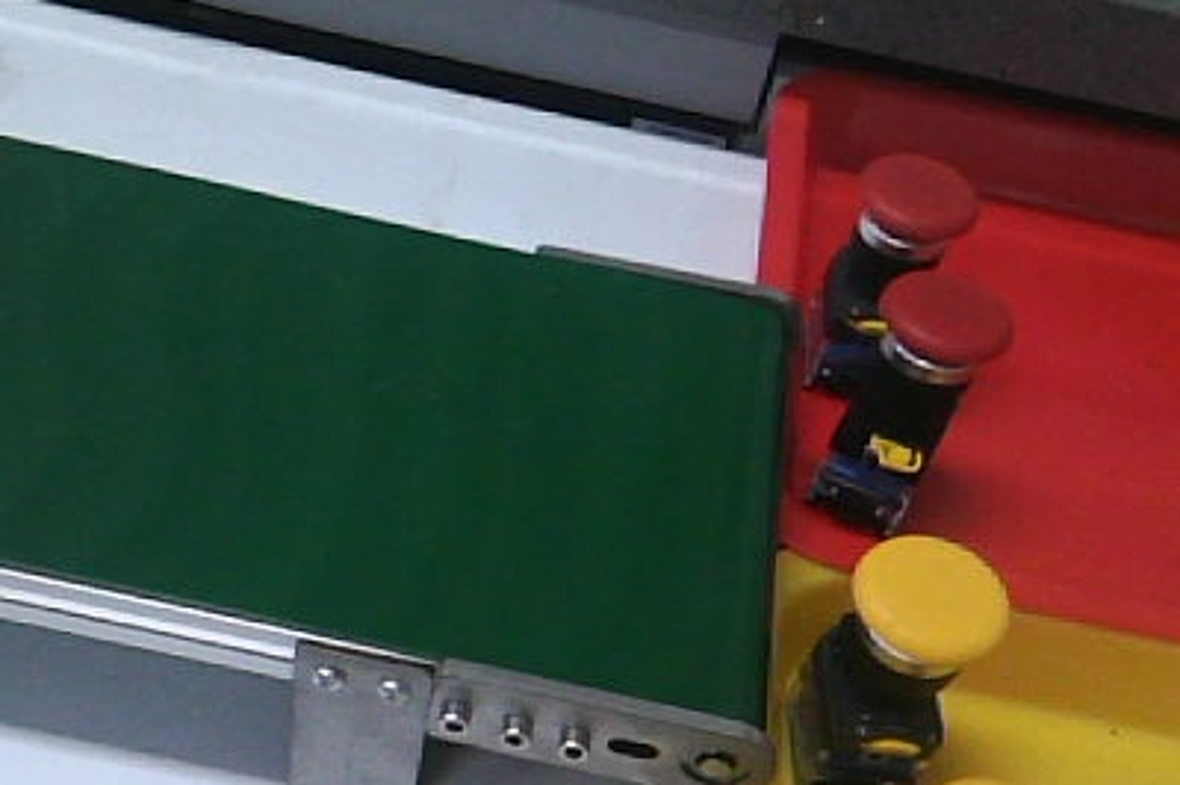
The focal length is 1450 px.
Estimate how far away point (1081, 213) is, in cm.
56.6
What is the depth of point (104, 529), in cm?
34.3
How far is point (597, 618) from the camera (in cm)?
34.3
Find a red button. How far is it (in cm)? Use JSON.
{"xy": [921, 202], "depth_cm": 44.1}
